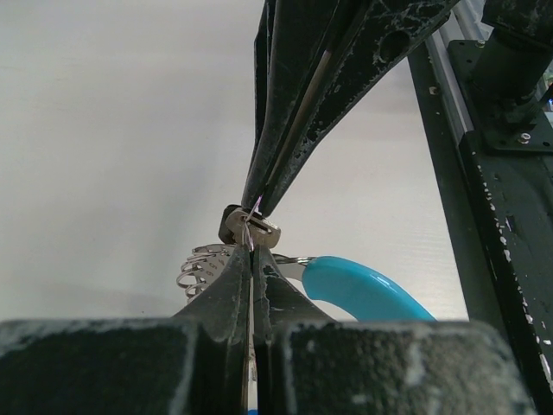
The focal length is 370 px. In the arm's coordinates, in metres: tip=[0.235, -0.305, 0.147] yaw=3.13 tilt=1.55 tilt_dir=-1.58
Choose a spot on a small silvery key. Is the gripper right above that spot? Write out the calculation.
Small silvery key: pixel (250, 229)
Going straight down, the gripper lands at: (265, 359)
Gap right in the picture ≈ -0.001 m
Gap up in the picture ≈ 0.011 m
Picture right, in the arm's axes = (cos(yaw), sin(yaw)) = (cos(3.13), sin(3.13)) = (-1.000, 0.012)
Picture up, in the arm's axes = (-sin(yaw), cos(yaw)) = (-0.012, -1.000)
Move = gap right · picture right + gap up · picture up = -0.001 · (-1.000, 0.012) + 0.011 · (-0.012, -1.000) = (0.001, -0.011) m
Target = tip + move = (0.235, -0.305) + (0.001, -0.011) = (0.236, -0.316) m
Length of the move = √(0.001² + (-0.011)²) = 0.011 m
Lined up (within 0.02 m)? 0.011 < 0.02, so yes
